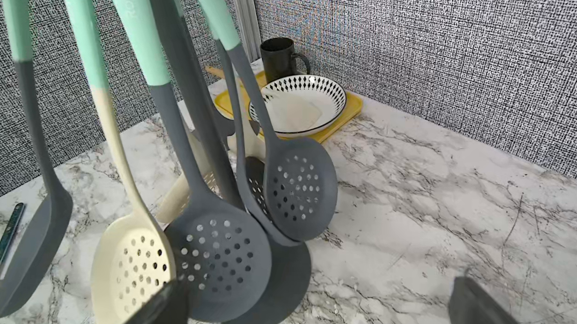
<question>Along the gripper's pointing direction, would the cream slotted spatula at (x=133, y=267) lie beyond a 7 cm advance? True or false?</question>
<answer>true</answer>
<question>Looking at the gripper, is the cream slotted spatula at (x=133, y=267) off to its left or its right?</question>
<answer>left</answer>
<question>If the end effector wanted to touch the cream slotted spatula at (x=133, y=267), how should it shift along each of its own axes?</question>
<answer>left 15.9 cm, down 13.1 cm, forward 11.9 cm</answer>
